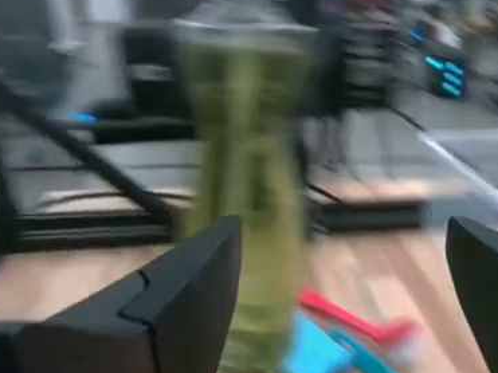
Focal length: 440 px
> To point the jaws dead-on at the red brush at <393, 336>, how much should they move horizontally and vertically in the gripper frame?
3.2 inches to the right, then 10.9 inches down
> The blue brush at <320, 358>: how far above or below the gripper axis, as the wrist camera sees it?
10.6 inches down
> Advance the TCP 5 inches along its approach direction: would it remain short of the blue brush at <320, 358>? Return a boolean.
true
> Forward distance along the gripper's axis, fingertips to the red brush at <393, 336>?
10.4 inches
